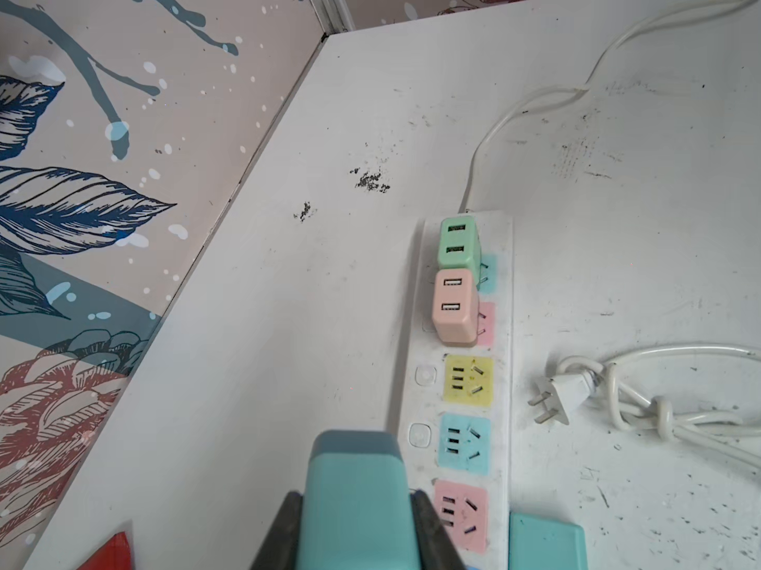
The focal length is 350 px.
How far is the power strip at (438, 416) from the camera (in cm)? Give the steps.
Actual size ≈ 7.7 cm
Opposite edges: (400, 416), (509, 418)
Apparent size = sqrt((509 - 400)^2 + (418 - 416)^2) = 109 px
Distance = focal length * actual size / apparent size = 350 * 7.7 / 109 = 24.7 cm
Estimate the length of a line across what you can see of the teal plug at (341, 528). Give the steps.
Actual size ≈ 2.4 cm
Opposite edges: (300, 528), (414, 528)
Apparent size = 414 - 300 = 114 px
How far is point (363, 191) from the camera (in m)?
0.425
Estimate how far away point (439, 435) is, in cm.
25.4
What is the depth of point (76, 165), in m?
0.406
